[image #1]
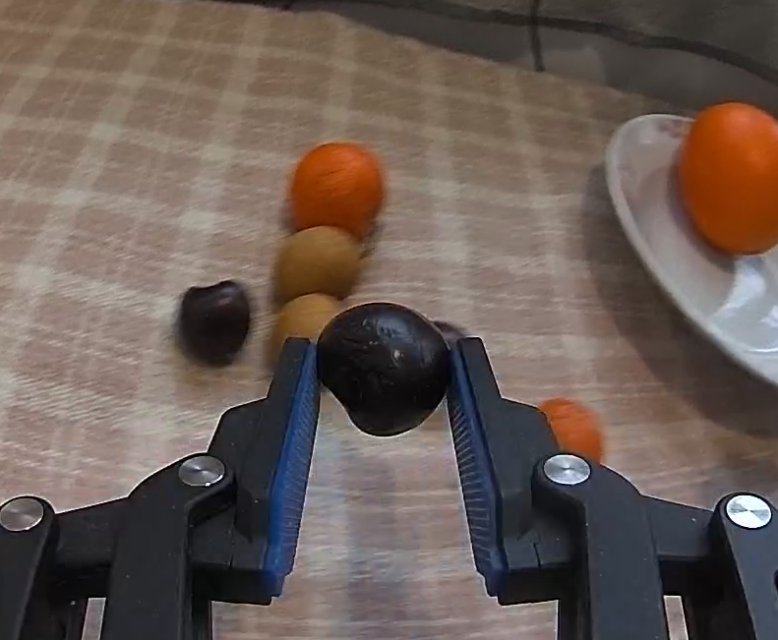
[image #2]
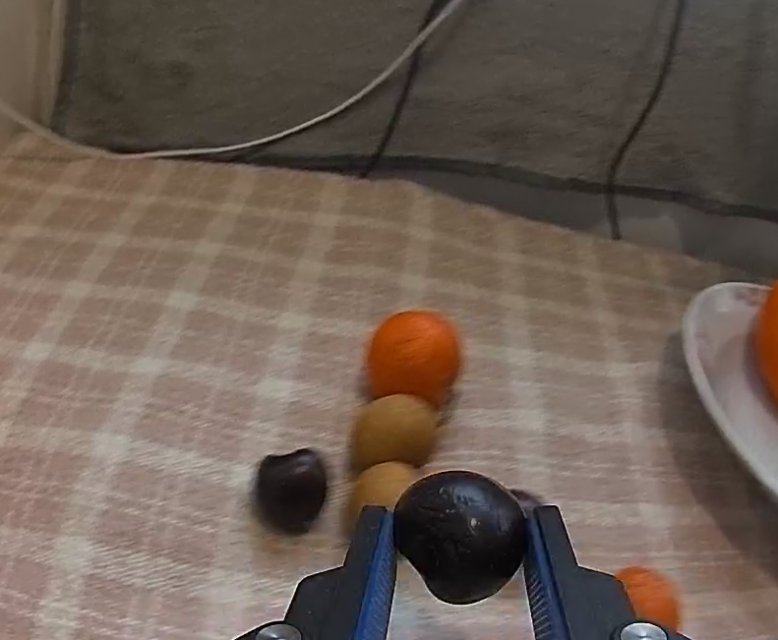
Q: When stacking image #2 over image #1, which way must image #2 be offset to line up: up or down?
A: up
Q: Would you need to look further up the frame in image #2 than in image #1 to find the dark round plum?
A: no
